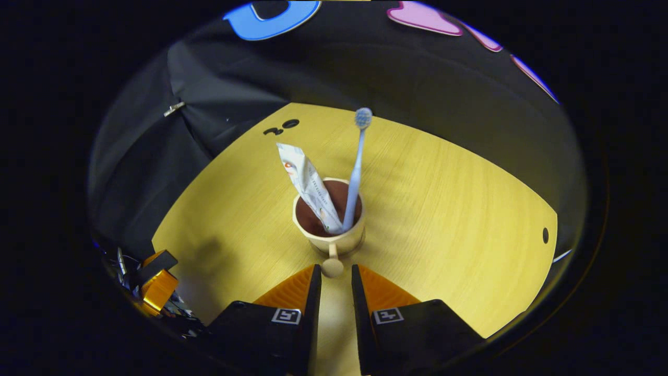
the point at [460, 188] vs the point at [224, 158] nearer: point at [460, 188]
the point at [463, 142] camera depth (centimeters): 30
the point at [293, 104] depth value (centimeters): 57
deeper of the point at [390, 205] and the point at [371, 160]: point at [371, 160]
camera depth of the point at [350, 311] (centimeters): 19
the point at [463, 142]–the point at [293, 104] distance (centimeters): 61
